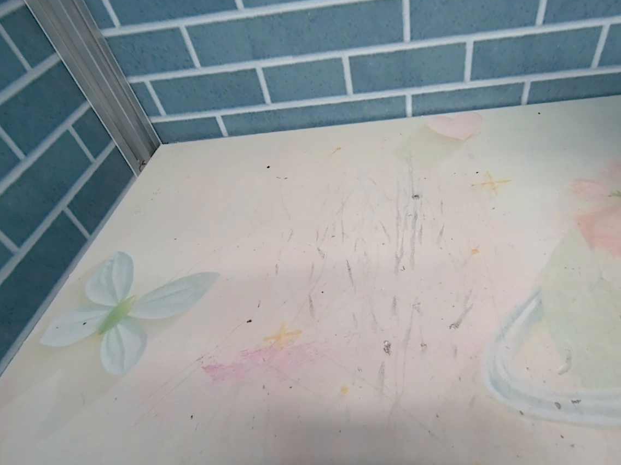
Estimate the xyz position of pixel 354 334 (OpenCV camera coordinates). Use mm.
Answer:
(26, 57, 210)

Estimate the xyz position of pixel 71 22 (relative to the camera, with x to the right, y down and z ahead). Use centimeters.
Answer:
(-21.7, -18.0, 42.3)

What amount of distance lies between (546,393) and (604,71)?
346mm

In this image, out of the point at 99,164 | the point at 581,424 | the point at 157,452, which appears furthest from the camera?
the point at 99,164

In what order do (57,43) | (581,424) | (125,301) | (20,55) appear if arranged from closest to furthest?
(581,424) → (125,301) → (20,55) → (57,43)

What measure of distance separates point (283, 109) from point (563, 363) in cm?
37.6

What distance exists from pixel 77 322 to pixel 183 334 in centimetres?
8.5

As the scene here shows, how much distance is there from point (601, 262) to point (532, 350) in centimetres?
7.9

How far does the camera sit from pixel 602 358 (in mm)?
159

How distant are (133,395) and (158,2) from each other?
1.153ft

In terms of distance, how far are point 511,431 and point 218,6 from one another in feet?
1.383

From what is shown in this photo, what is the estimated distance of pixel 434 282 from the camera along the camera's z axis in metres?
0.222

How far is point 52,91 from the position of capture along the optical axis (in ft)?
1.380

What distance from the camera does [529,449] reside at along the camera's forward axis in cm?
14.1

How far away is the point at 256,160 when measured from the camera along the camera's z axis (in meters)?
0.385

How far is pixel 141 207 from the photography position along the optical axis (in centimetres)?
37.1

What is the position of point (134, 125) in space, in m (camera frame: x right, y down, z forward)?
(-0.190, -0.106, 0.474)

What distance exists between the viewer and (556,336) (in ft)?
0.572

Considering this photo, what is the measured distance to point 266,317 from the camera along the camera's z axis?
23.7cm

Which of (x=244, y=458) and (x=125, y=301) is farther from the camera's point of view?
(x=125, y=301)

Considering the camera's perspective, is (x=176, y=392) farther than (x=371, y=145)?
No

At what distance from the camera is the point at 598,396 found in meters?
0.147

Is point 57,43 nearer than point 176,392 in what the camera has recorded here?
No
